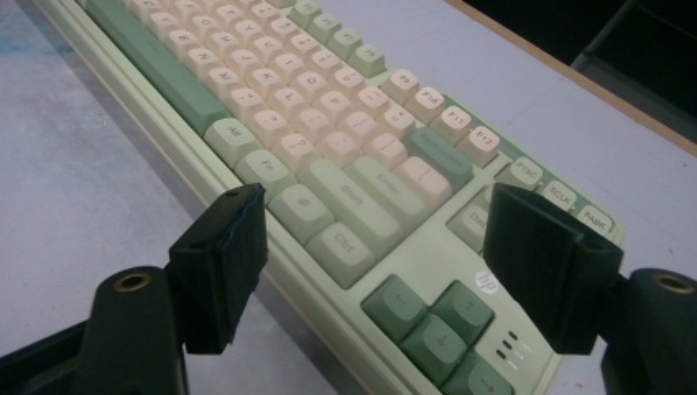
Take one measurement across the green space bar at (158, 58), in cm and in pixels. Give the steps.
Real span ≈ 1.8 cm
Edge pixels: (143, 72), (169, 49)
Span in the image = √((169 - 143)² + (72 - 49)²) = 35 px
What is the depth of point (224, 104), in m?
0.17
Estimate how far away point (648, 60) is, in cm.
126.0
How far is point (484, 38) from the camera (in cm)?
38.0
